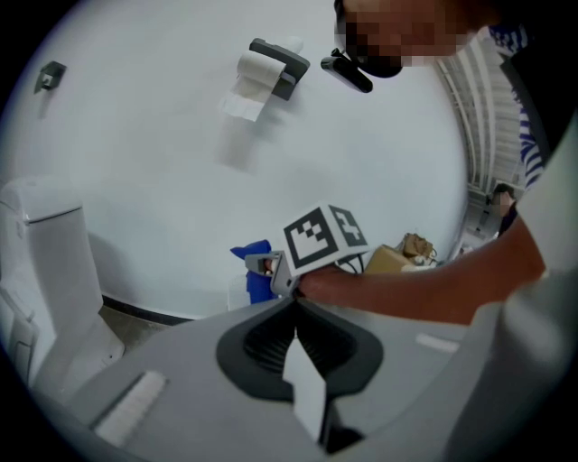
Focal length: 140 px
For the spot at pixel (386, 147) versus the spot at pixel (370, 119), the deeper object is the spot at pixel (386, 147).
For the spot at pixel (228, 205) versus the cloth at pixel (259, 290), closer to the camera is the cloth at pixel (259, 290).
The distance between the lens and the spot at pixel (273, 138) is 0.364 metres.
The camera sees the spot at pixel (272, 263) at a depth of 0.182 metres.
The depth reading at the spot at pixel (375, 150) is 0.493 metres.
